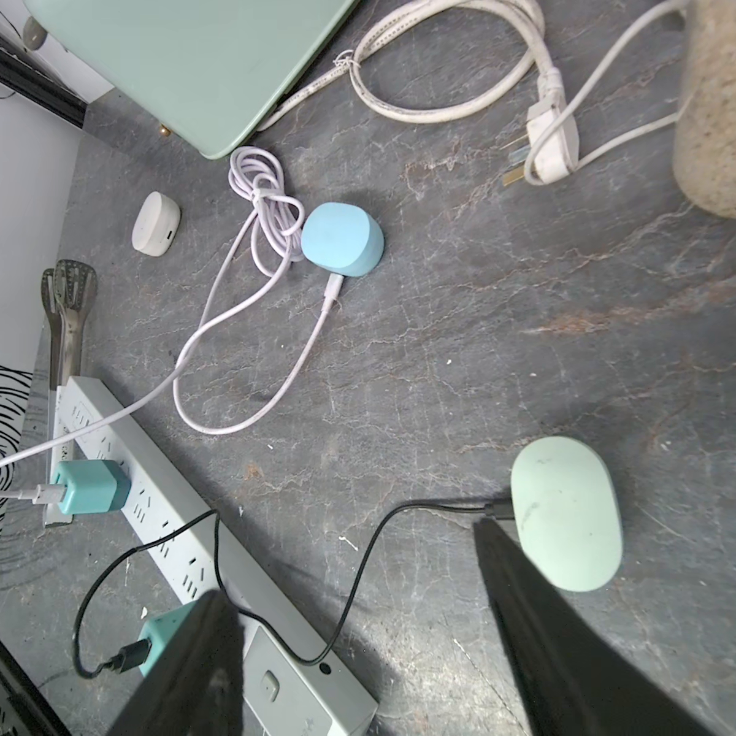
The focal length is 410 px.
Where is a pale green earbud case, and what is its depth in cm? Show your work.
Pixel: (567, 513)
Opposite edges: (516, 525), (617, 503)
Apparent size = sqrt((617 - 516)**2 + (525 - 503)**2) = 103 px
True size ~ 4.5 cm
Depth = focal length * true size / apparent size = 410 * 4.5 / 103 = 17.9 cm
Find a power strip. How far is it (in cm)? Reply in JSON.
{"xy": [159, 501], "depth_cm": 32.3}
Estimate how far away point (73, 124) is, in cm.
67.6
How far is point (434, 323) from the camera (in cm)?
27.8
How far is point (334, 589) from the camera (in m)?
0.254
